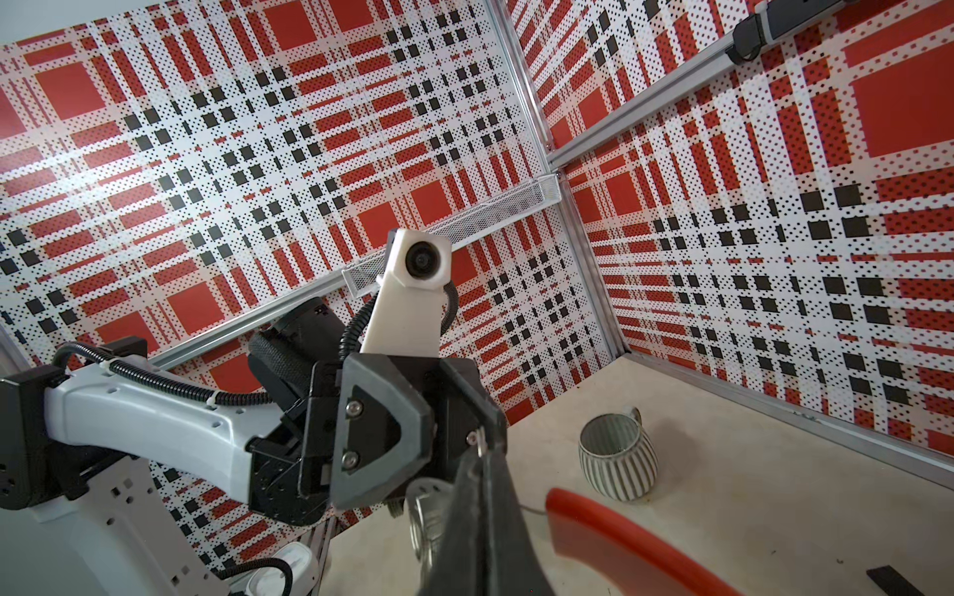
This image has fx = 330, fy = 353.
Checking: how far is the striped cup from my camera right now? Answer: 42.9 cm
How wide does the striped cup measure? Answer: 9.8 cm
